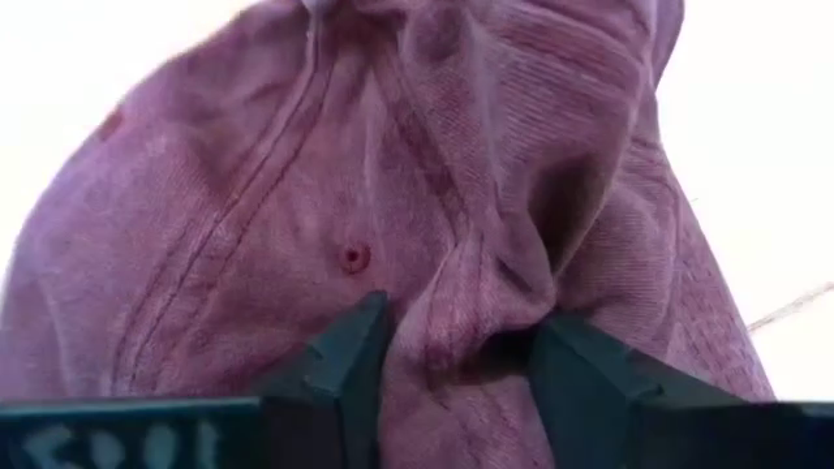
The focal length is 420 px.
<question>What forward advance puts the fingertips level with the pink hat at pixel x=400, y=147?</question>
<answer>1.2 centimetres</answer>
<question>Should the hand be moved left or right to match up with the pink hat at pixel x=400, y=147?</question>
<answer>left</answer>
